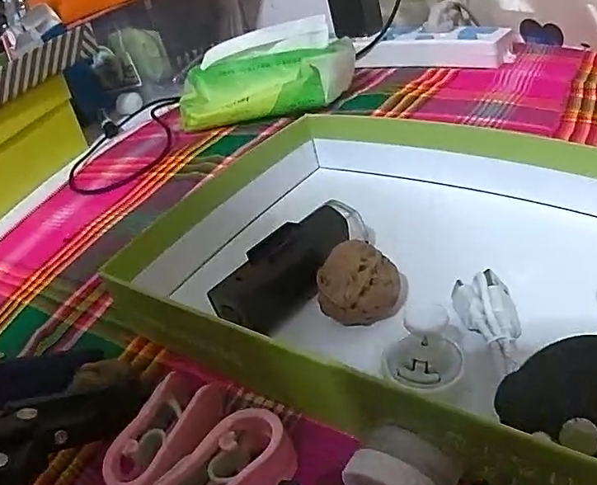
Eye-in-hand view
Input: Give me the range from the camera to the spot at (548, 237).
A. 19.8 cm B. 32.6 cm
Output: A
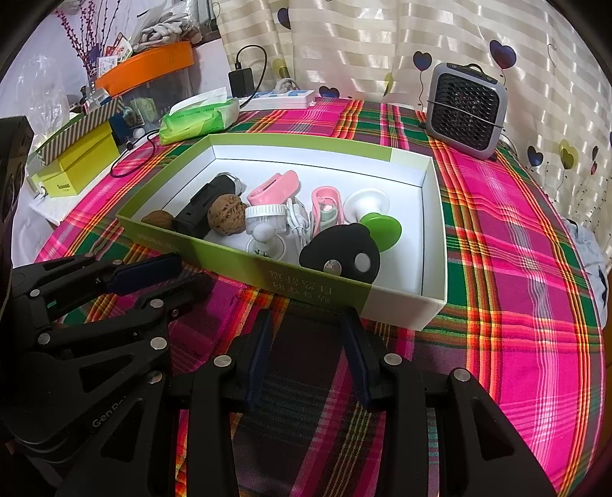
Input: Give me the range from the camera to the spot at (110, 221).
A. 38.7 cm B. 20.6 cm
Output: B
